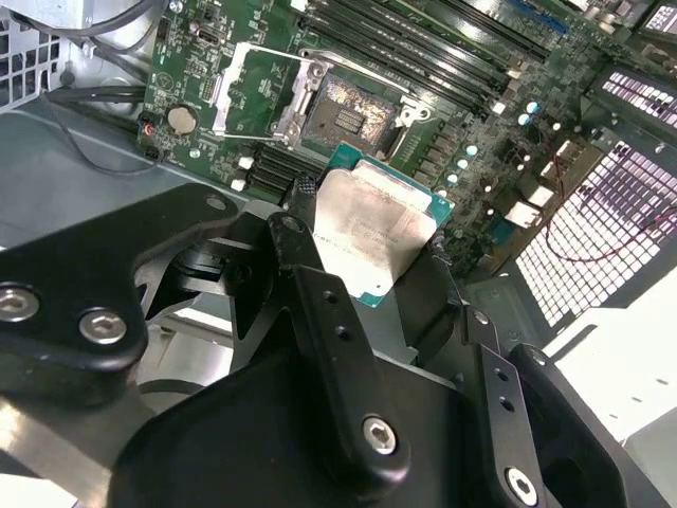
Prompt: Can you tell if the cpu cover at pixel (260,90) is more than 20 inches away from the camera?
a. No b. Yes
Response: a

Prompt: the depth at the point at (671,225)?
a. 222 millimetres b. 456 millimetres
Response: a

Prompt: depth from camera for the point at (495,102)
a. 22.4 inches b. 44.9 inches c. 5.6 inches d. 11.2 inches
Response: d

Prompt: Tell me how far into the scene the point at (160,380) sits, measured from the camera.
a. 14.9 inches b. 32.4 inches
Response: a

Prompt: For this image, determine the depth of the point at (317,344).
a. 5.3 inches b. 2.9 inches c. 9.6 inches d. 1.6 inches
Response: b

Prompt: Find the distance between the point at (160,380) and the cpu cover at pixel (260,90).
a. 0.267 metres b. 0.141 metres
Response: a

